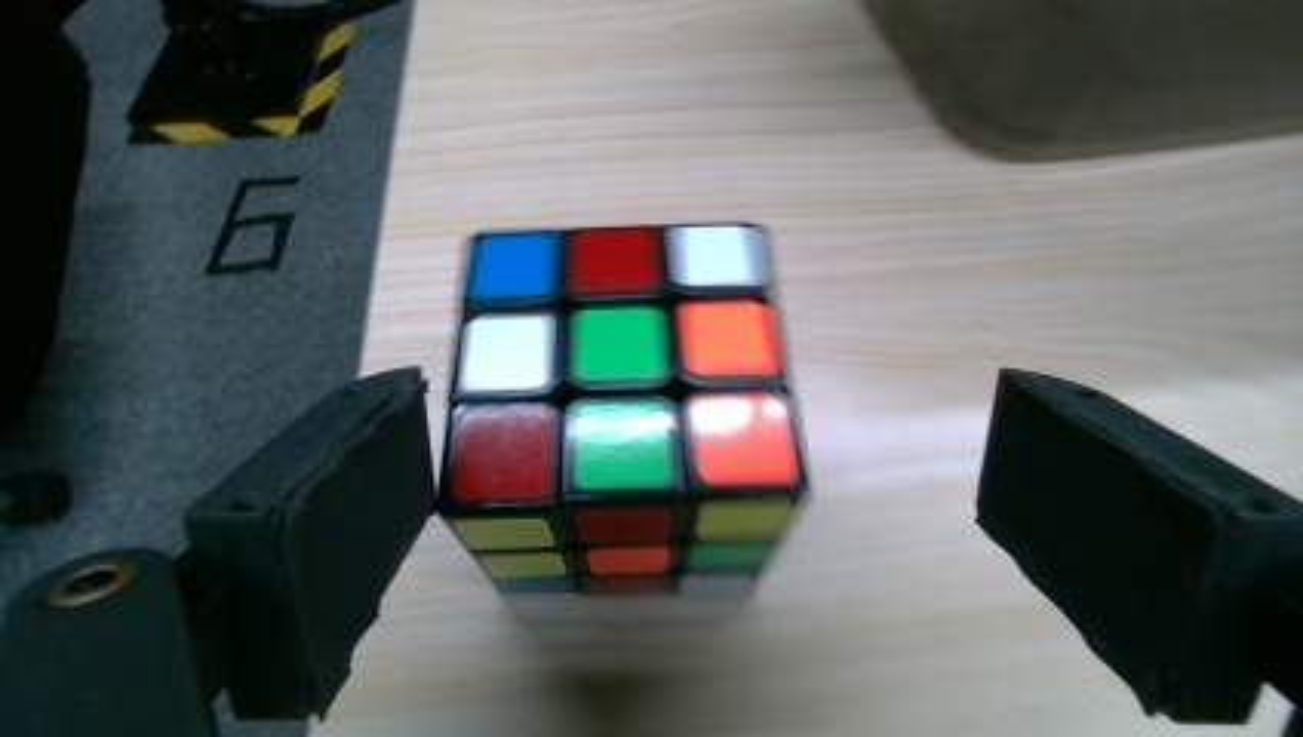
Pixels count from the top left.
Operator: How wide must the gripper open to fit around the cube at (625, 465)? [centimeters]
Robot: 5.2 cm.
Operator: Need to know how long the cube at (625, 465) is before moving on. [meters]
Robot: 0.074 m.
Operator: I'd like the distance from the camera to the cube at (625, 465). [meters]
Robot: 0.101 m.
